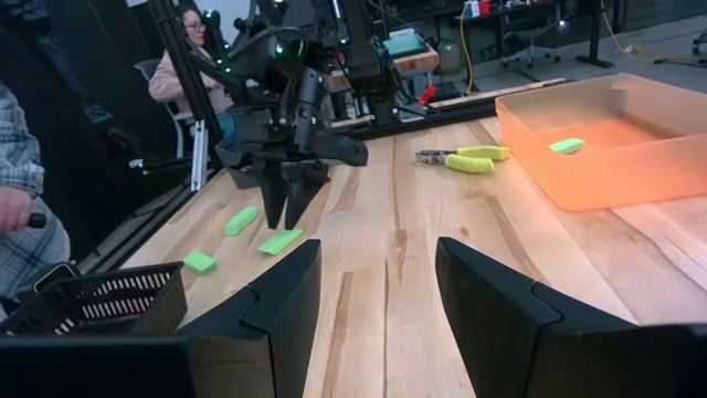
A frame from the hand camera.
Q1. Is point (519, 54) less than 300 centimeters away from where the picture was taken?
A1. no

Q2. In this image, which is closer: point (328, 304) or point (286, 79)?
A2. point (328, 304)

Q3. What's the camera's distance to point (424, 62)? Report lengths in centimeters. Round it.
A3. 158

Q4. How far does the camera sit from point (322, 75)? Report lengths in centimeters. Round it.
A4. 45

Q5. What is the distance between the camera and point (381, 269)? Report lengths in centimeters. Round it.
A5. 36

